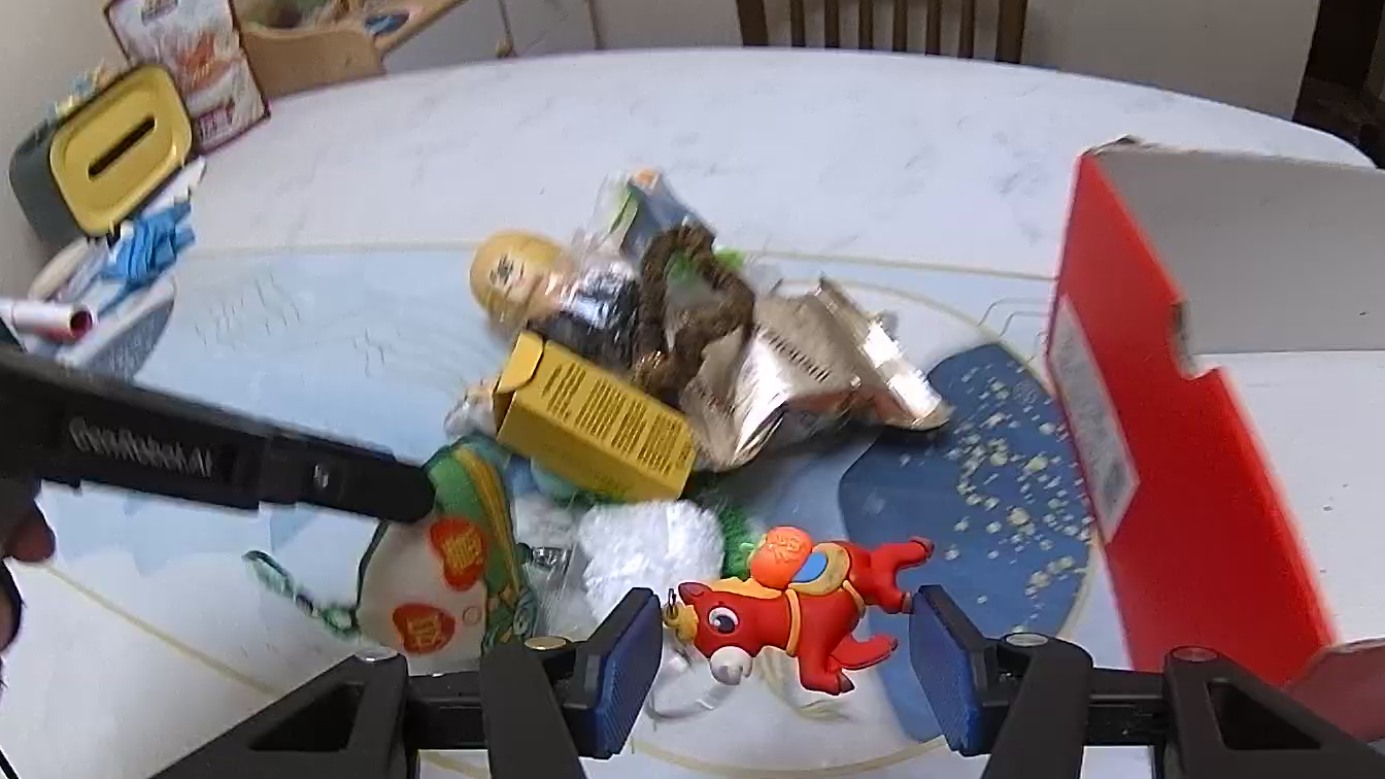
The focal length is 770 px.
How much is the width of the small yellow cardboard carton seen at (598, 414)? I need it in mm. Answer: ~44 millimetres
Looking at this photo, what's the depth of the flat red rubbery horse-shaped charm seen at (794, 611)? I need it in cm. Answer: ~13.9 centimetres
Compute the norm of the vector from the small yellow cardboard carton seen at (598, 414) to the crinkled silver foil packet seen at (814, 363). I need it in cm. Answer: ~8.7 centimetres
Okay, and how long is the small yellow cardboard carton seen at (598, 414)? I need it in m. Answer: ~0.079 metres
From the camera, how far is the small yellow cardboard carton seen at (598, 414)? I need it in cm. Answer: ~27.2 centimetres
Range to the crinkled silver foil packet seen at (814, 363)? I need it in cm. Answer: ~30.3 centimetres
